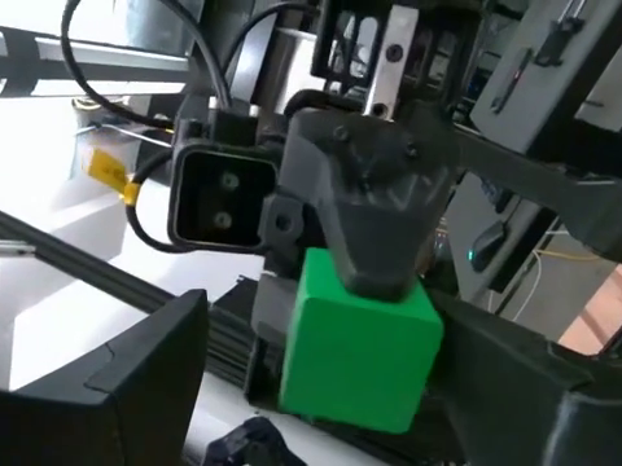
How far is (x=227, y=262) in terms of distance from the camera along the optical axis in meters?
3.54

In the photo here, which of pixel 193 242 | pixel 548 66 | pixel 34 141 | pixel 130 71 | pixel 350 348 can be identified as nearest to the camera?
pixel 350 348

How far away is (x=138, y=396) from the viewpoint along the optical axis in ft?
0.21

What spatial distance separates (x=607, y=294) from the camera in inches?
25.39

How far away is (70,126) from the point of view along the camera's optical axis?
2.75 metres

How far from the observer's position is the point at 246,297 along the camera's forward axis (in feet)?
10.18

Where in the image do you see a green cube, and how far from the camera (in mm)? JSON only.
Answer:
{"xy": [358, 348], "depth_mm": 90}

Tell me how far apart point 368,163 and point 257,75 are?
3.53 m

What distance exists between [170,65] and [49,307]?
5.872ft

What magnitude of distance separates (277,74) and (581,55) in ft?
9.69

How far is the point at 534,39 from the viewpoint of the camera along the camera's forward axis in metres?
1.00

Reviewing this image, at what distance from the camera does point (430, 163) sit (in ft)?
0.47

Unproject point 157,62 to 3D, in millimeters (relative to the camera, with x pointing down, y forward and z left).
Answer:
(-885, 2124, 799)

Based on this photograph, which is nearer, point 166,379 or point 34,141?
point 166,379

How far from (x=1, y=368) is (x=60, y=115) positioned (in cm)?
177.3

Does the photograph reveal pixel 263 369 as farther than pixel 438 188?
Yes

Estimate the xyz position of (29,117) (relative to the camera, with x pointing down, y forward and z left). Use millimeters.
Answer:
(-702, 2402, 1705)

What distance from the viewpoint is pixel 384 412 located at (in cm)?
9.4
